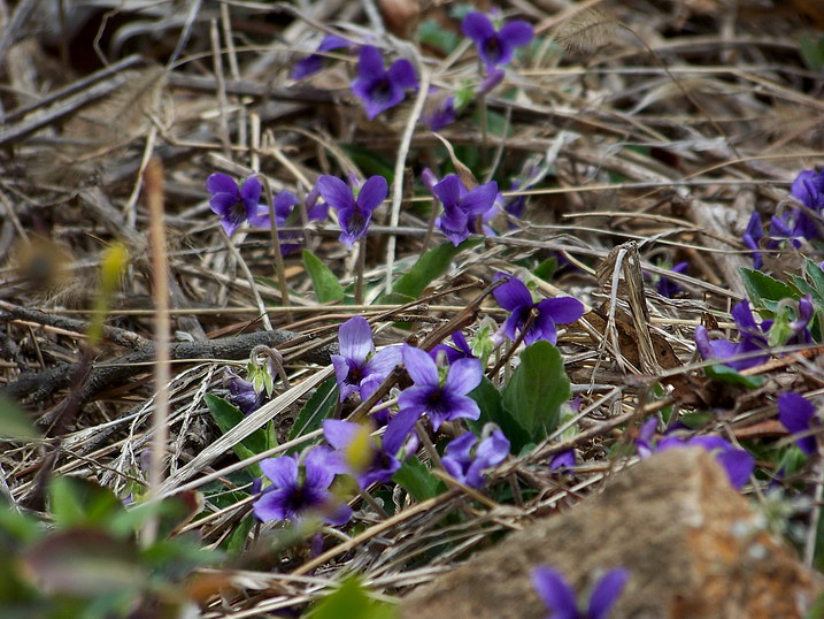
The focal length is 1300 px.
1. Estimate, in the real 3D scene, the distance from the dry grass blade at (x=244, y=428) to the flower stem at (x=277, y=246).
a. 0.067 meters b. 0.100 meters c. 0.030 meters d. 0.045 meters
a.
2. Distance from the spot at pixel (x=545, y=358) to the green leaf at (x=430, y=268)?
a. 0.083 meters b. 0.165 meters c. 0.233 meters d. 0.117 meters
a.
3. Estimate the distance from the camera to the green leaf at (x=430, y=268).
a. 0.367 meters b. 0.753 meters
a.
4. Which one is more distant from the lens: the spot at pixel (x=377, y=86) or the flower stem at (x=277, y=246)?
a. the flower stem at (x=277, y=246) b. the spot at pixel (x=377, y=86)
b.
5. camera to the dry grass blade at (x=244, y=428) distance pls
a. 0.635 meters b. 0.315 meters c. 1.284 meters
b.
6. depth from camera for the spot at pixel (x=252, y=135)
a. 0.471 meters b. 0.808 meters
a.
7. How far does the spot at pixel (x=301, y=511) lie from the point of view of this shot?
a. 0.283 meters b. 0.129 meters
a.
